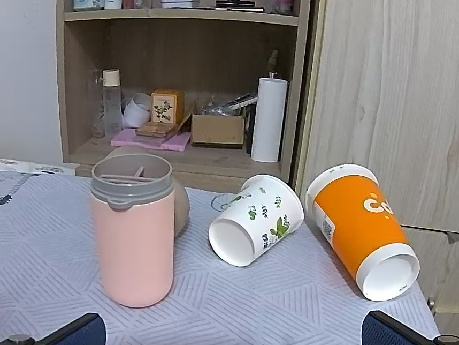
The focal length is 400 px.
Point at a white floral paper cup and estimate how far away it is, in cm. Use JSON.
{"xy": [254, 219], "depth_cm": 36.6}
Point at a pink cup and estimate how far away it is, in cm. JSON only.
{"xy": [135, 237], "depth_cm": 27.8}
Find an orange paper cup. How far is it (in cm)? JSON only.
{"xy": [363, 228], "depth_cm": 35.7}
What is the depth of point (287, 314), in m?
0.332
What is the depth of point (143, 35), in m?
0.928
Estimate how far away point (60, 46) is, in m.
0.701
